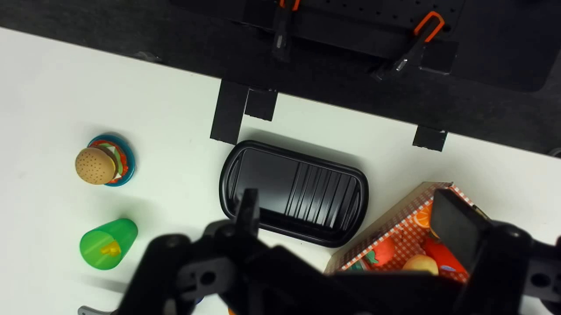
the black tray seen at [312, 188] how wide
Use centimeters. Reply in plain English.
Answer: The span of the black tray seen at [312, 188] from edge to edge is 15.2 centimeters.
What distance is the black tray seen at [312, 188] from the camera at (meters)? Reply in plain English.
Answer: Relative to the camera, the black tray seen at [312, 188] sits at a depth of 0.580 meters.
